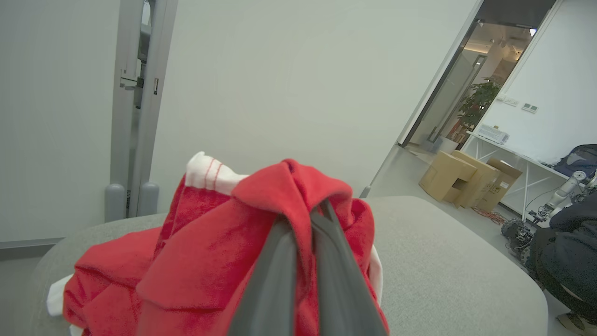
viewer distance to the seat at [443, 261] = 0.524 meters
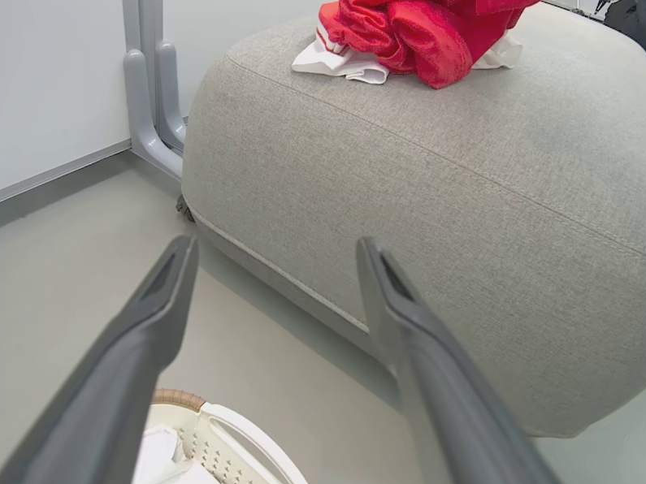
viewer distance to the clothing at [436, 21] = 0.406 meters
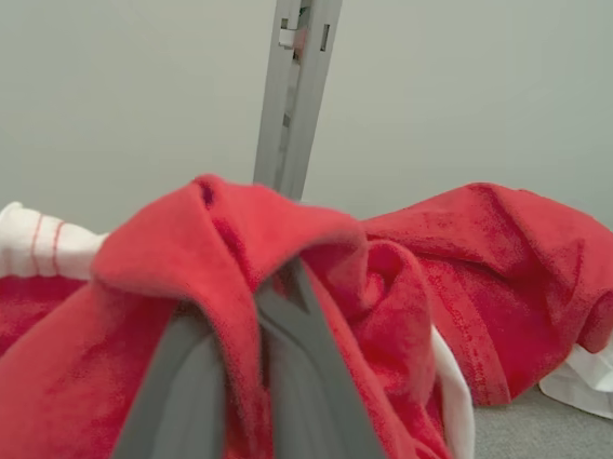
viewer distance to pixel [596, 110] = 0.880 meters
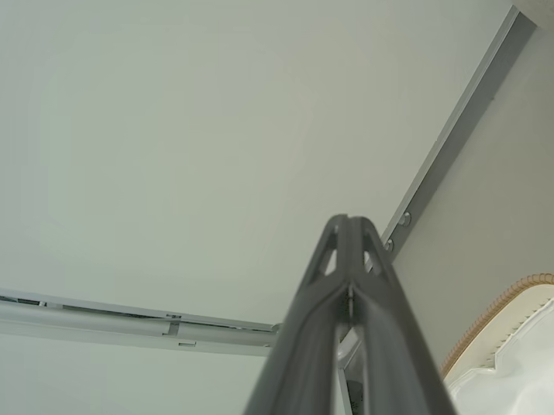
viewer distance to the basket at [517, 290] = 0.408 meters
